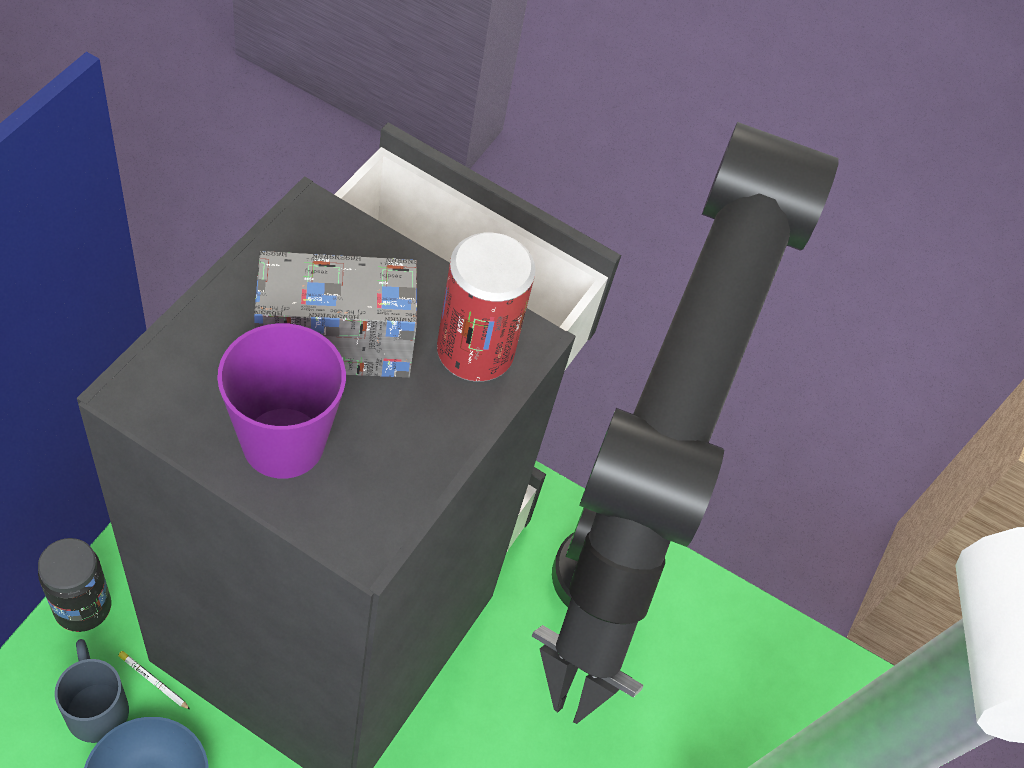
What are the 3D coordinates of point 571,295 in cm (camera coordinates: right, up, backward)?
(5.7, 8.5, -122.5)

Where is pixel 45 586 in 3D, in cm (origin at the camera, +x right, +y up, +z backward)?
(-50.9, -22.1, -139.4)

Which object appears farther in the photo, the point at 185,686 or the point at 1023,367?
the point at 1023,367

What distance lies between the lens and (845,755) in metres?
1.046

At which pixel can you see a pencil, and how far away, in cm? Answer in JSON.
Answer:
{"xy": [153, 679], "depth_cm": 145.7}

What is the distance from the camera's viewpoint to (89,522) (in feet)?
7.267

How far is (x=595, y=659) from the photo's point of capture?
1106 mm

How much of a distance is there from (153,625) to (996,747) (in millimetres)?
1742

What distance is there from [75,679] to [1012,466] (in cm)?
135.0

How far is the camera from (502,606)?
5.160 ft

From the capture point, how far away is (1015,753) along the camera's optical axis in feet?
7.958

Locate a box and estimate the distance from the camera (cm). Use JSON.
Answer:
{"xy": [345, 305], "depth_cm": 99.1}

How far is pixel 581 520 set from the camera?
147.0 centimetres

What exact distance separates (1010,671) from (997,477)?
48.53 inches

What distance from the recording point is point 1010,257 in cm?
311.7

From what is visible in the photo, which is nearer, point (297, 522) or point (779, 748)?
point (297, 522)

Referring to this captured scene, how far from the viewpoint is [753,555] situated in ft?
8.449

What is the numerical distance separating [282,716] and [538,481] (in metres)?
0.404

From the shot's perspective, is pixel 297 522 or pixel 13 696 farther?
pixel 13 696
